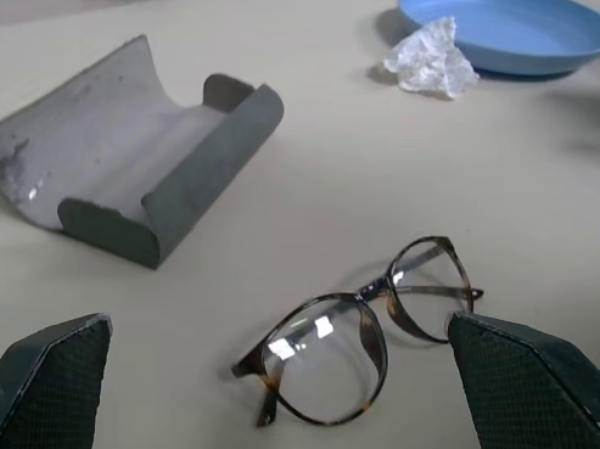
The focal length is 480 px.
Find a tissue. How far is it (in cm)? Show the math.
Pixel: (425, 61)
Edges: (398, 79), (461, 53)
Size in pixels = √((461 − 398)² + (79 − 53)²) = 68 px
Physical size ≈ 5.5 cm
Distance from the camera = focal length × physical size / size in pixels = 480 × 5.5 / 68 = 38.8 cm
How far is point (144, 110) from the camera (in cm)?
33.4
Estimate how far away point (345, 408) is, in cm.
18.1
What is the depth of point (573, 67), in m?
0.392
